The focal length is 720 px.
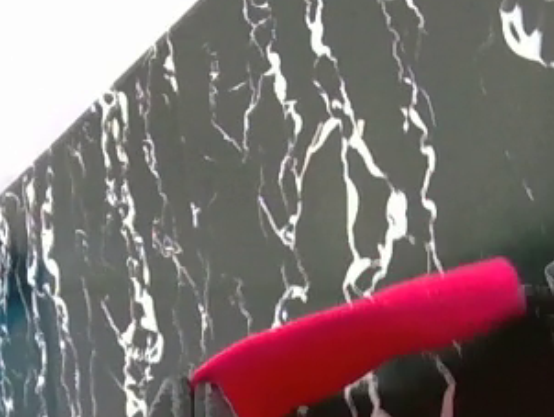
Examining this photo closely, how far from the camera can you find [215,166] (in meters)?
0.446

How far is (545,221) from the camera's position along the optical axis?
28.5 centimetres

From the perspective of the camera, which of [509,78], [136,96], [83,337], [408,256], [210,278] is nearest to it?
[509,78]

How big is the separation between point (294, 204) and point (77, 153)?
267mm

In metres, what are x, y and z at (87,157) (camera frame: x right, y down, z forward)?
(-0.153, -0.041, 0.577)

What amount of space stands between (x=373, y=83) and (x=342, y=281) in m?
0.096

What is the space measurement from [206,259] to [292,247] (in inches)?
3.04

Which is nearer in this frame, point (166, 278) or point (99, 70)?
point (166, 278)

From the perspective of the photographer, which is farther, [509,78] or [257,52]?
[257,52]

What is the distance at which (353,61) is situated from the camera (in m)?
0.369

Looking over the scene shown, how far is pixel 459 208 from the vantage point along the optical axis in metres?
0.314

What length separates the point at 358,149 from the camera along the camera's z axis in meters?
0.360

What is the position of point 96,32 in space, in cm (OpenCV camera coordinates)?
(-12.1, -11.7, 48.7)

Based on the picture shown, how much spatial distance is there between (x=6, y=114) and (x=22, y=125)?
27mm

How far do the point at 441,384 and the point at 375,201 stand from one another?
9.1 cm

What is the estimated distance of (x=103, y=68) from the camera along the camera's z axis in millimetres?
532

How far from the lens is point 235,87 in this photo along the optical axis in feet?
1.438

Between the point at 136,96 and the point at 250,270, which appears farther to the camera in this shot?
the point at 136,96

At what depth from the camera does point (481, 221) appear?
1.005 feet

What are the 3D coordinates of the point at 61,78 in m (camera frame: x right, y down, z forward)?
(-0.159, -0.095, 0.530)

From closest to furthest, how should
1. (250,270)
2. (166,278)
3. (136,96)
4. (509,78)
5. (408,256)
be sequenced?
(509,78), (408,256), (250,270), (166,278), (136,96)

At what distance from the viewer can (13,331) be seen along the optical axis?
669 mm

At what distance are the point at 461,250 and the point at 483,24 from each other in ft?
0.305
